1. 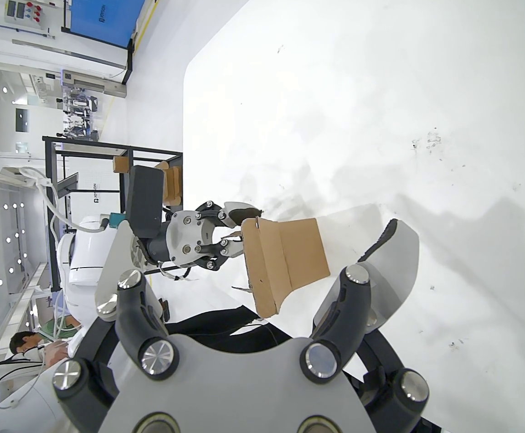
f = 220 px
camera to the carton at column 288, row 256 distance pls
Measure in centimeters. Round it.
25

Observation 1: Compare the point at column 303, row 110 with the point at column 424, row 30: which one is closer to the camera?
point at column 424, row 30

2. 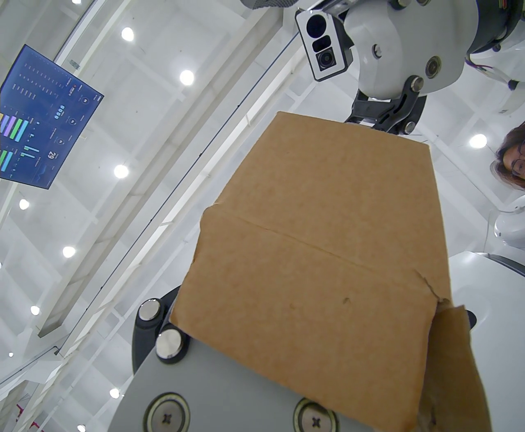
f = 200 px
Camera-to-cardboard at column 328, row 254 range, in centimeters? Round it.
6

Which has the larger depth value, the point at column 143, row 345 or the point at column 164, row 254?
point at column 164, row 254

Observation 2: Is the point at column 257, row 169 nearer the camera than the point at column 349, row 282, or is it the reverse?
point at column 349, row 282

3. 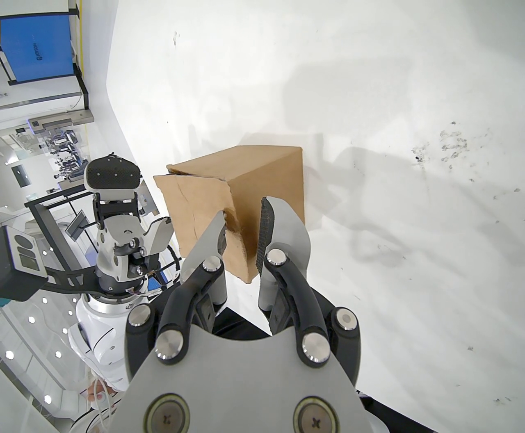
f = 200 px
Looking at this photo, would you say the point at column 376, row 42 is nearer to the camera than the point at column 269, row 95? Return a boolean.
True

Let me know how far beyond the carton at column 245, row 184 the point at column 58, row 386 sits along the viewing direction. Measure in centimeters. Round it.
363

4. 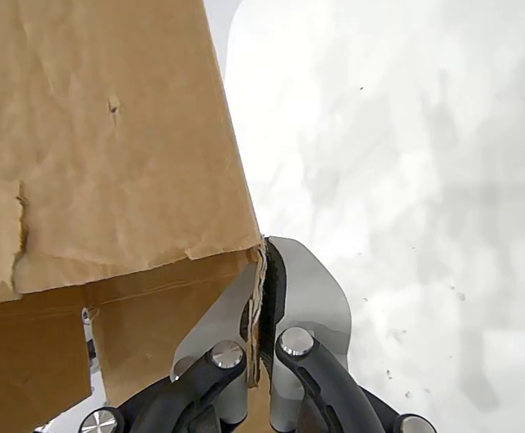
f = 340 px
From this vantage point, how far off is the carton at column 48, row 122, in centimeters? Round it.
9

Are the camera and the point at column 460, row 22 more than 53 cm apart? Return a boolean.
False

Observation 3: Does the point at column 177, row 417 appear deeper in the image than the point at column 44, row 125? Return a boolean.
False

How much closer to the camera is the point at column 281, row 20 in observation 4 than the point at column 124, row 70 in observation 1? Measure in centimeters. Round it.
321

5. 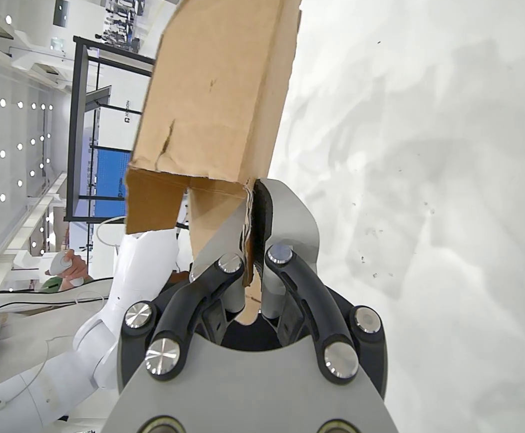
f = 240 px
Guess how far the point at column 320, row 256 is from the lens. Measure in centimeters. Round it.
34

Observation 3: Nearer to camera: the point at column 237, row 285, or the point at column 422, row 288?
point at column 422, row 288

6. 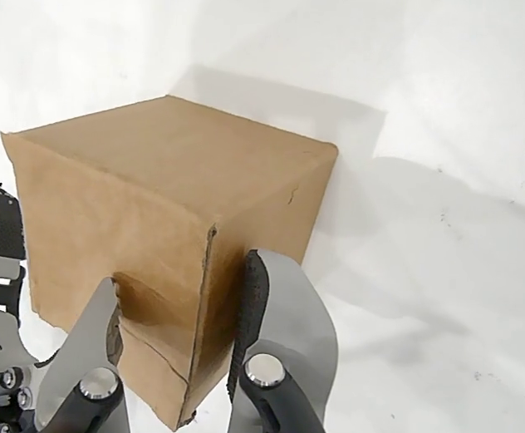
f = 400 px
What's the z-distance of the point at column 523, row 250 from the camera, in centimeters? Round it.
13

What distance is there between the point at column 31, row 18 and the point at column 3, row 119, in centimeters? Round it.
8

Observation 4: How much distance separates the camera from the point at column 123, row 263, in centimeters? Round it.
9

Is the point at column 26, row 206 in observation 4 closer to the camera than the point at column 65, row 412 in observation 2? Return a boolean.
True

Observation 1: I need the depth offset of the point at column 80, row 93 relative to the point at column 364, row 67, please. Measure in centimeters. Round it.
347

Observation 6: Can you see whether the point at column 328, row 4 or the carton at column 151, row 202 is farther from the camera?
point at column 328, row 4

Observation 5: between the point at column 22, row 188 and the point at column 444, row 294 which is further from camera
point at column 22, row 188

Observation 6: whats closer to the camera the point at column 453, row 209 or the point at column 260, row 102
point at column 453, row 209

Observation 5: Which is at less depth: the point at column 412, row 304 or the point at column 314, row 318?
point at column 314, row 318

